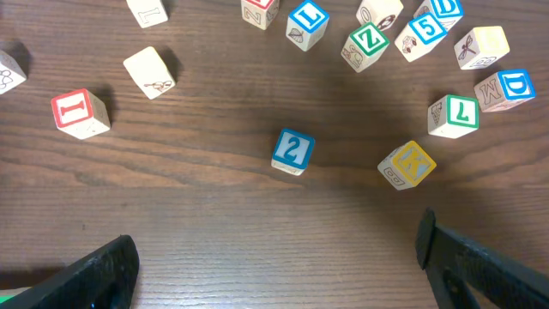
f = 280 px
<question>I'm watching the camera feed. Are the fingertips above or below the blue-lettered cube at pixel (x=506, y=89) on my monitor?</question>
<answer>below</answer>
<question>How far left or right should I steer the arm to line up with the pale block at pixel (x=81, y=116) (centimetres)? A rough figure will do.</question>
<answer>left by 16 cm</answer>
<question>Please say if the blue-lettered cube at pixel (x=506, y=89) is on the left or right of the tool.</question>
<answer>right</answer>
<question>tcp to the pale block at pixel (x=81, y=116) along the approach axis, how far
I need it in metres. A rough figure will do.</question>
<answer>0.15 m</answer>
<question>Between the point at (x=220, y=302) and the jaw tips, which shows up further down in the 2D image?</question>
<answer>the point at (x=220, y=302)</answer>
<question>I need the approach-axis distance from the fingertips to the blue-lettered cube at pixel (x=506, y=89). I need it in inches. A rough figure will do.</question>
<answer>8 in</answer>
